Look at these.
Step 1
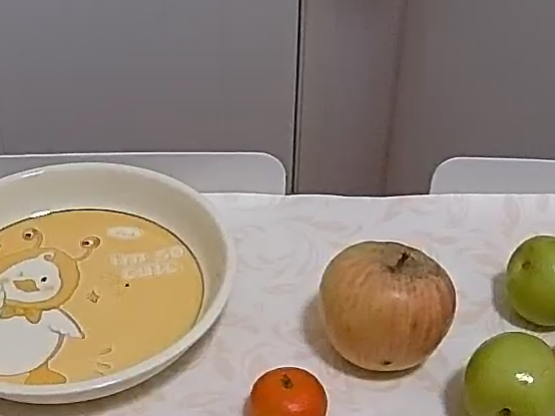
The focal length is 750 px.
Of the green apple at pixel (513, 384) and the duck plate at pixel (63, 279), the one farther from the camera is the duck plate.
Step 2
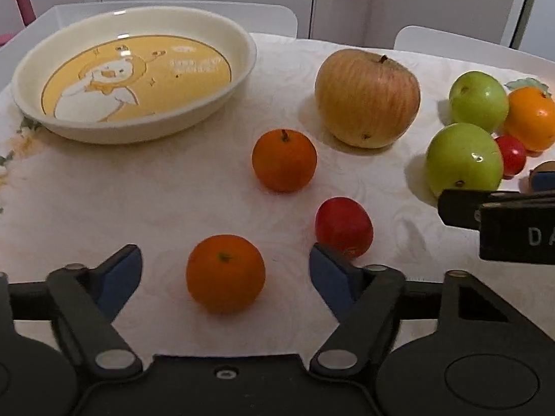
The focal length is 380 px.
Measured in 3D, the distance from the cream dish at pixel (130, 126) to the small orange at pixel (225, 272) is 10.8 cm.
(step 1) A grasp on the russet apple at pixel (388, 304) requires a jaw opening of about 7.2 cm.
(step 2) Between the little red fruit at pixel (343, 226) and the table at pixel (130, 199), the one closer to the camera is the little red fruit.
